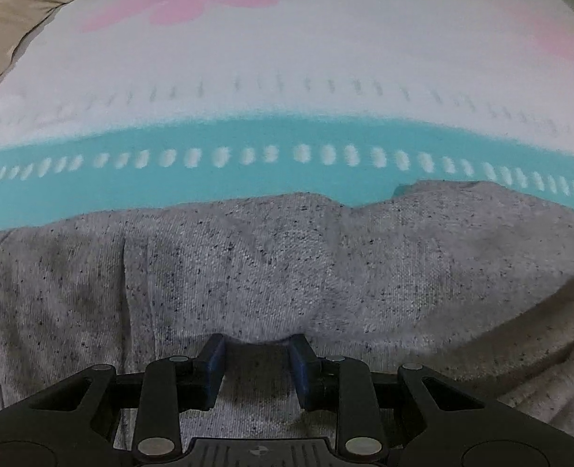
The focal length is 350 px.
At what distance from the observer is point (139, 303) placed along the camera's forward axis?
12.7 cm

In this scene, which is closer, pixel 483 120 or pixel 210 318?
pixel 210 318

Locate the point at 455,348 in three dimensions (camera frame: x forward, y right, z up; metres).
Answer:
(0.135, 0.075, -0.048)

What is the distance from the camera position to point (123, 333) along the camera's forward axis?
0.417 feet

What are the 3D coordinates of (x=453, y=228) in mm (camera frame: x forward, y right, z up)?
(159, 82, 4)

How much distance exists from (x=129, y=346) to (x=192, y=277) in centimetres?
4.0

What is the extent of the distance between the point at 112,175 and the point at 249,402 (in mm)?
204

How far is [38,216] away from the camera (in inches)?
9.03

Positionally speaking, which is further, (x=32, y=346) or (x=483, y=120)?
(x=483, y=120)

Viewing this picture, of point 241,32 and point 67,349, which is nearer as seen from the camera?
point 67,349

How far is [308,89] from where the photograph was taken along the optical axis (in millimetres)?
285

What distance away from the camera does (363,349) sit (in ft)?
0.44

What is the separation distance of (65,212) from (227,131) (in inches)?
5.56

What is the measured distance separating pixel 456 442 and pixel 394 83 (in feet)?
0.99

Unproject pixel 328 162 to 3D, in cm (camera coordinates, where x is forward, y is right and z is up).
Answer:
(24.8, 3.0, 5.1)

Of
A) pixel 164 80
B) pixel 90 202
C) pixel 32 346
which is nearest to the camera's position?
pixel 32 346

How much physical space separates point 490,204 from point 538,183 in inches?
4.77

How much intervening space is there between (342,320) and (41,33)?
583 mm

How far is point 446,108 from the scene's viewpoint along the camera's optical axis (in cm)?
27.5

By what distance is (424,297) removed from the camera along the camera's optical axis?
14.0 centimetres

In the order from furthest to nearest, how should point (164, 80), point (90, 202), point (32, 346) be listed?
point (164, 80)
point (90, 202)
point (32, 346)

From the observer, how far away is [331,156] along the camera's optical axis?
0.25 metres

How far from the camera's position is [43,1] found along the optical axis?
38.8 centimetres
